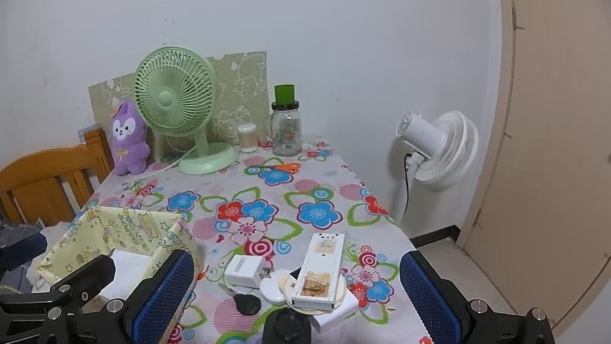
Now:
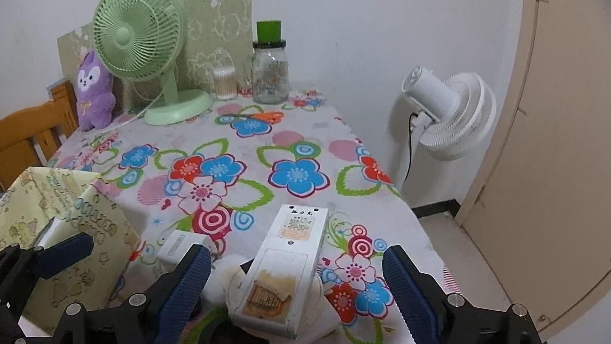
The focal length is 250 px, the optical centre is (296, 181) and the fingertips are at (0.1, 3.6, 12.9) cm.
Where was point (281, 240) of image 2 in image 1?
[317, 254]
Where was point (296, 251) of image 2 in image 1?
[327, 260]
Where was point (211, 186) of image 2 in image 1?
[254, 224]
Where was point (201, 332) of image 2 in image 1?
[266, 319]
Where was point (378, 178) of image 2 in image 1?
[378, 212]
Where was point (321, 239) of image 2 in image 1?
[341, 254]
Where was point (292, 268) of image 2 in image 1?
[327, 269]
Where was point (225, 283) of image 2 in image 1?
[280, 285]
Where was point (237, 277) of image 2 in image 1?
[289, 280]
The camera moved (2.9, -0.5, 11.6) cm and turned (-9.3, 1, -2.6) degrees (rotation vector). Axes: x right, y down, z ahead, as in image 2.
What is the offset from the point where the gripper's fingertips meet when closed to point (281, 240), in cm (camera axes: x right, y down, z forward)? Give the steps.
Match in image 1: (317, 254)
Lens distortion: small
Corrected for the turn = (317, 254) rotated by (9.3, -1, 2.6) degrees = (310, 212)
Parallax in x = 310 − 281 = 29 px
Pixels from centre = 310 − 296 = 14 px
Depth = (focal length × move right − pixels from centre × move ahead) / parallax = (250 × 2.9 − 14 × 11.6) / 29 = (725 − 162.4) / 29 = 562.6 / 29 = 19.4 cm
Right of the camera = (x − centre x) × depth / focal length = (281 − 296) × 19.4 / 250 = -1.2 cm
Down from the camera = (y − centre y) × depth / focal length = (240 − 181) × 19.4 / 250 = 4.6 cm
From the fingertips = (right, down, depth) − fingertips = (-1.2, 4.6, 19.4) − (0.1, 3.6, 12.9) = (-1.3, 1.0, 6.5) cm
Is that point where the fingertips would close? no
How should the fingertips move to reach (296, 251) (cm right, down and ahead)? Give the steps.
Match in image 1: (327, 260)
Lens distortion: too large to triangulate
Depth by eye ≈ 17.9 cm
Right of the camera ≈ 0.0 cm
Down from the camera ≈ 5.2 cm
From the fingertips = (right, down, depth) − fingertips = (0.0, 5.2, 17.9) − (0.1, 3.6, 12.9) = (-0.1, 1.6, 5.0) cm
Is that point where the fingertips would close? no
